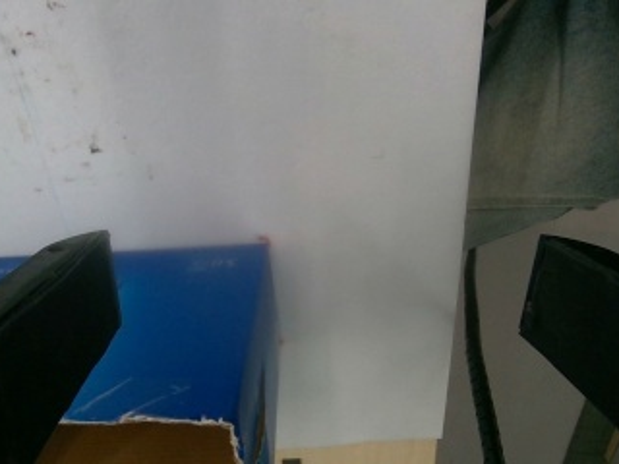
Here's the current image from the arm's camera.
Is it the blue carton @ x=186, y=310 or the spot at x=186, y=252 that's closer to the camera?
blue carton @ x=186, y=310
Is it the spot at x=507, y=374 or the spot at x=422, y=329 that's closer to the camera?
spot at x=422, y=329
Is it the spot at x=550, y=116 or the spot at x=186, y=306 that's closer to the camera?
spot at x=186, y=306
